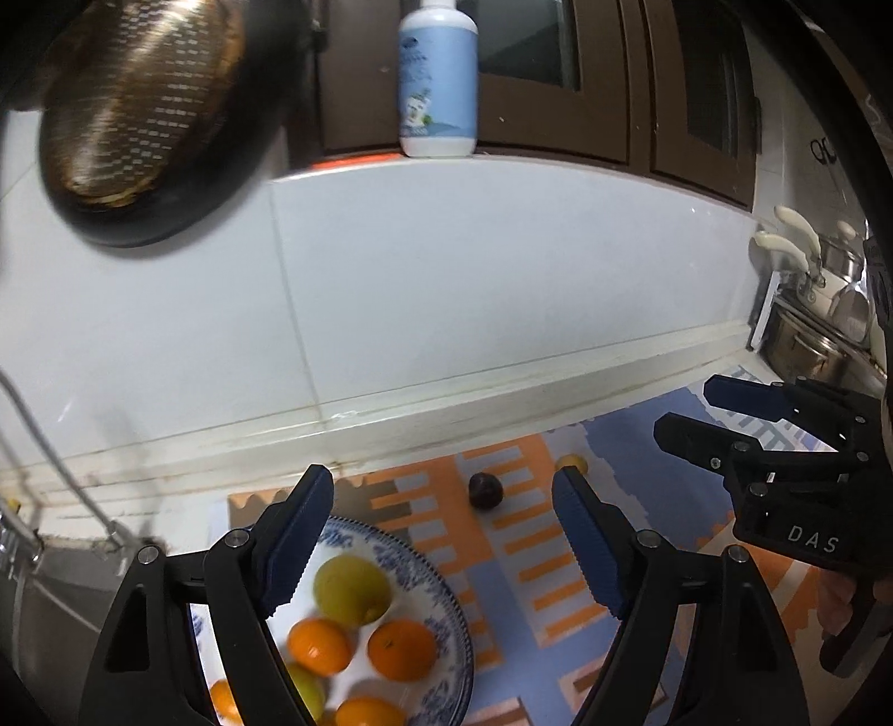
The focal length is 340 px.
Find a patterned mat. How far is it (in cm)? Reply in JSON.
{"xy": [558, 564], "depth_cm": 21.3}
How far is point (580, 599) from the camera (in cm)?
18.7
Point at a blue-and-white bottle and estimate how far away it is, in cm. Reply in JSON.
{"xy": [438, 84], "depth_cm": 17.3}
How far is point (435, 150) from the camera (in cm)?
20.8
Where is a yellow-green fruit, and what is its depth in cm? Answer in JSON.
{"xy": [351, 586], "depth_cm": 16.5}
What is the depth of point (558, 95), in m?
0.241
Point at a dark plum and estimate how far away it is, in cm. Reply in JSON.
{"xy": [485, 490], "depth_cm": 25.0}
